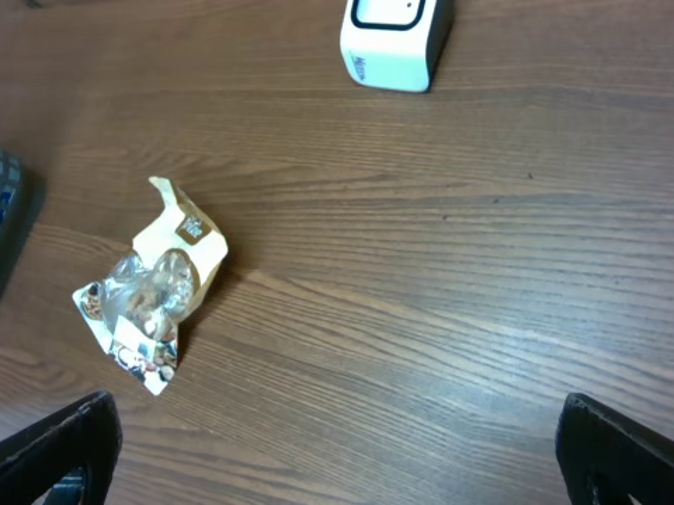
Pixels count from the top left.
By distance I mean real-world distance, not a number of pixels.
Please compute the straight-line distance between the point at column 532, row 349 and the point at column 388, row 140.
Best guess: 23.7cm.
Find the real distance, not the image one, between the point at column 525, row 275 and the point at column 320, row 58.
approx 33.3cm
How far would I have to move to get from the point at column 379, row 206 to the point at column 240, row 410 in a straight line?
I get 23.6cm.
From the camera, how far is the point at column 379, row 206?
43.9cm or so.
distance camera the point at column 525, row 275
Around 37.2cm.
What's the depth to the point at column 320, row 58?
About 52.1cm from the camera.
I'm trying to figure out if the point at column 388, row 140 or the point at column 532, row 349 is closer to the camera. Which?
Going with the point at column 532, row 349.
